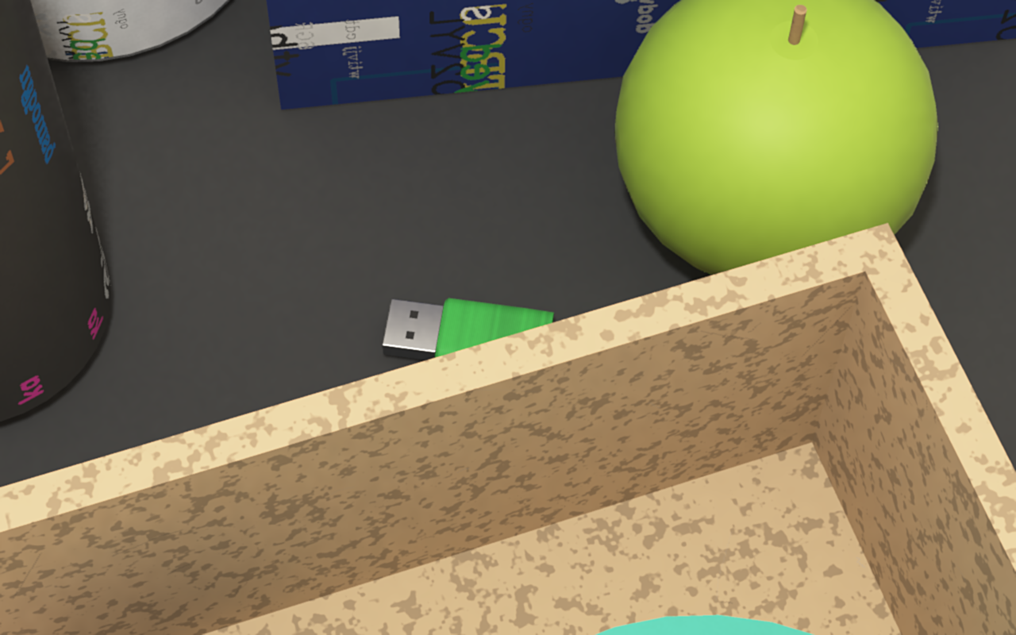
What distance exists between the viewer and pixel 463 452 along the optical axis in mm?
406

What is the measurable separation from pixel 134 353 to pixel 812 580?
15.6 centimetres

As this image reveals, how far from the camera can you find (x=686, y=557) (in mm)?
447

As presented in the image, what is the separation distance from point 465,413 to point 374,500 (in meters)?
0.031

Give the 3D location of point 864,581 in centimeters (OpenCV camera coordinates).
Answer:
(7.4, 5.5, 44.5)

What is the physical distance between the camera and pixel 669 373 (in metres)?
0.407

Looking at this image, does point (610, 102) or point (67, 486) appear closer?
point (67, 486)

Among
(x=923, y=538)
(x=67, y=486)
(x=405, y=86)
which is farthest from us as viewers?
(x=405, y=86)

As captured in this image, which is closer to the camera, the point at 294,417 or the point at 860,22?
the point at 294,417

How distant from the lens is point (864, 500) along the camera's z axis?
43.7cm

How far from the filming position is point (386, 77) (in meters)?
0.499

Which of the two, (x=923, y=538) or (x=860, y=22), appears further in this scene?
(x=860, y=22)

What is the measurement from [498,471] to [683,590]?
5.3 centimetres

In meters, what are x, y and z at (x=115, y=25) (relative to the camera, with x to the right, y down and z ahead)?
(-0.091, -0.068, 0.497)

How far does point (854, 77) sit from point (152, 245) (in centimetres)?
16.3

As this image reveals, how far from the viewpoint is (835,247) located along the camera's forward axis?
1.315 ft

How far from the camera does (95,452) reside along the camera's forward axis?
460 millimetres

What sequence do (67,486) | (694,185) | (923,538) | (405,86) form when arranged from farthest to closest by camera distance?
(405,86) → (694,185) → (923,538) → (67,486)

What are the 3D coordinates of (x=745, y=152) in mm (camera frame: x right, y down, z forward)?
(48, -33, 434)

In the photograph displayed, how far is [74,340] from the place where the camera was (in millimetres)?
453

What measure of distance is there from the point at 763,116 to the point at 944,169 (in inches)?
3.30

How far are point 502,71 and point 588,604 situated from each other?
0.133 m

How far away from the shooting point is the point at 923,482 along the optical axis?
401mm
